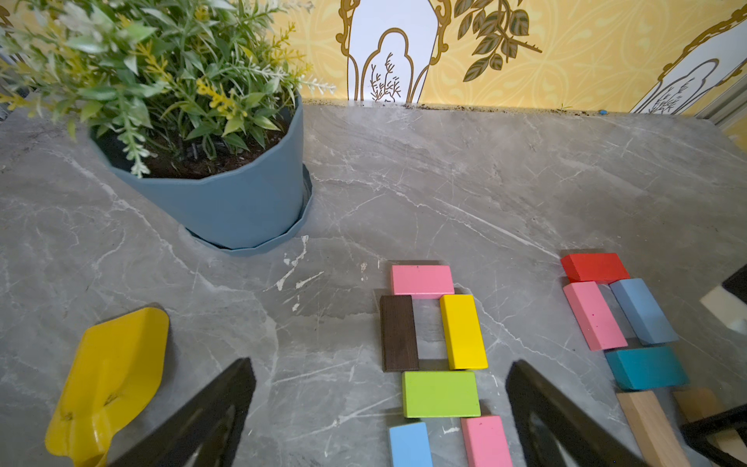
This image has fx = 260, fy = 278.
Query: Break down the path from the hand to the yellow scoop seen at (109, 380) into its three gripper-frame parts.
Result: Left 0.187 m / down 0.085 m / forward 0.055 m.
